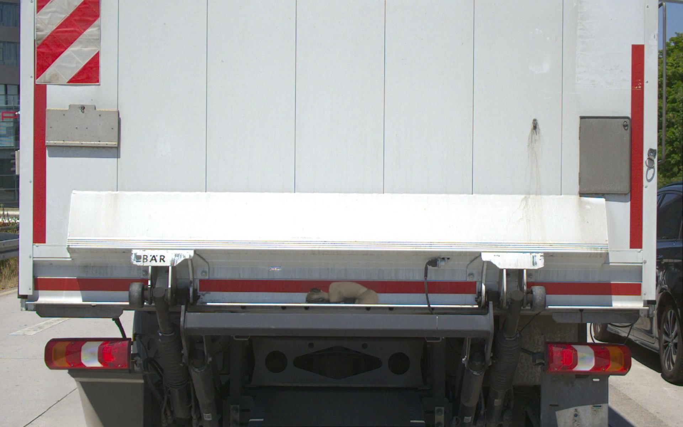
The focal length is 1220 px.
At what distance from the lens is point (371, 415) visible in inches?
209

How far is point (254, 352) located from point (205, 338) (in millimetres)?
1849

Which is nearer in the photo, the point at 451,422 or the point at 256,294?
the point at 256,294

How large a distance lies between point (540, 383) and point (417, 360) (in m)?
1.03

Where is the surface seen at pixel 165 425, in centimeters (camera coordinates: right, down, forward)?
(-73, 90, 512)

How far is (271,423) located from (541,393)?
1.42 m

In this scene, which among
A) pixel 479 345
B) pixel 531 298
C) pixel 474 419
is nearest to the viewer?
pixel 531 298

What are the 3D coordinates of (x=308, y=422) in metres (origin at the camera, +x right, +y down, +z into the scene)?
(-0.13, 0.92, 5.28)

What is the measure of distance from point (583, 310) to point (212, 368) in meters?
2.77

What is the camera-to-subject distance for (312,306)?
4.78 metres

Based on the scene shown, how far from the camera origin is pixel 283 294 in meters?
4.78

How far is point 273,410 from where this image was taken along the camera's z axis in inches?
204

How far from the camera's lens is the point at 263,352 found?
5139 millimetres

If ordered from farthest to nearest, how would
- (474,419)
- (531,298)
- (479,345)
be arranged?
(479,345) > (474,419) > (531,298)

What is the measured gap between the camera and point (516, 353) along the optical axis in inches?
228

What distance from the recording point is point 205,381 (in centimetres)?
720

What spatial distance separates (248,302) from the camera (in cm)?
478

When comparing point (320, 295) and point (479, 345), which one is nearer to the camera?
point (320, 295)

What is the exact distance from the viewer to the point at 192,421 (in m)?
5.21

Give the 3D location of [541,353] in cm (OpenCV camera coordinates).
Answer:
(99, 70, 596)

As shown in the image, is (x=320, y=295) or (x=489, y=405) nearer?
(x=320, y=295)

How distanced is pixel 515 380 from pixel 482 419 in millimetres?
950

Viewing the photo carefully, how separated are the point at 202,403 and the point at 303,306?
24.5 inches
